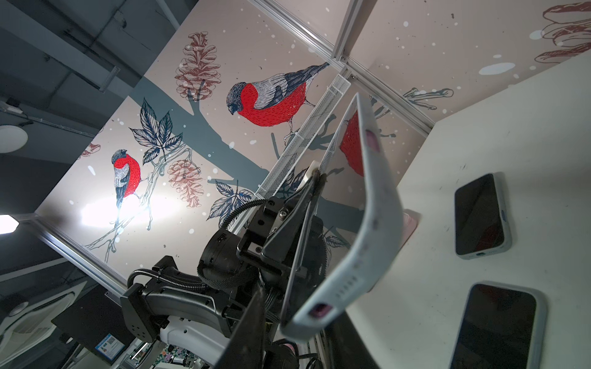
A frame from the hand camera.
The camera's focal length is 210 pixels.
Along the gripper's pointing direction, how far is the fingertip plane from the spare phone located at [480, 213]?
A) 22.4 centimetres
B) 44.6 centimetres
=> A
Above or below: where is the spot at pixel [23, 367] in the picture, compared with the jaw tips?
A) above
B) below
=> B
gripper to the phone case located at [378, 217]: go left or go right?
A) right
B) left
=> A
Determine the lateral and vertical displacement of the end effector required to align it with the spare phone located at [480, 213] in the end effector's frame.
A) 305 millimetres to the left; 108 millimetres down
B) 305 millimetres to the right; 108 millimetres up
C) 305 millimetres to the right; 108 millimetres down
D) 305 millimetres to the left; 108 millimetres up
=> C
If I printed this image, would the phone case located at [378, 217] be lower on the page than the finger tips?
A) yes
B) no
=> B
